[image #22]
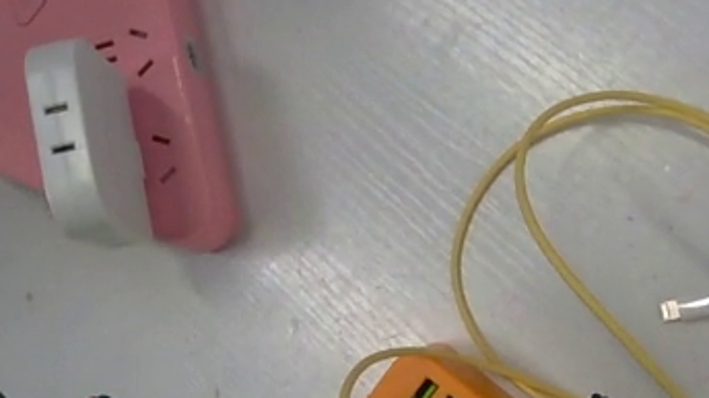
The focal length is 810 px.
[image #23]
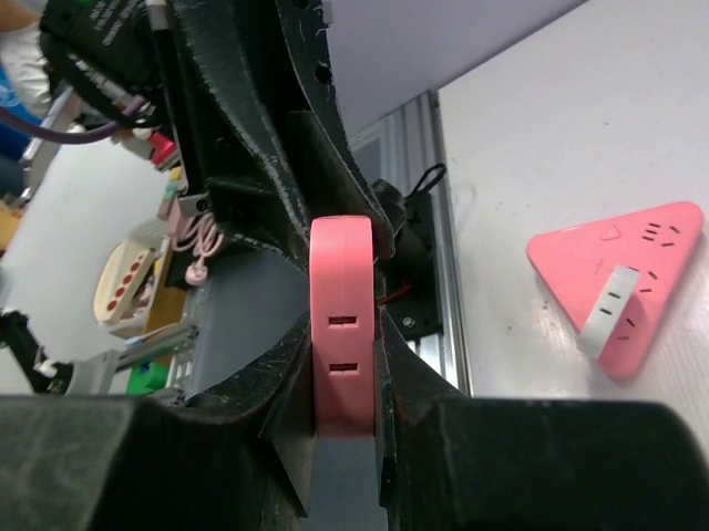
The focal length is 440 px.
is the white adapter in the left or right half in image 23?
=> right
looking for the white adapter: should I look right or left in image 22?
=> left
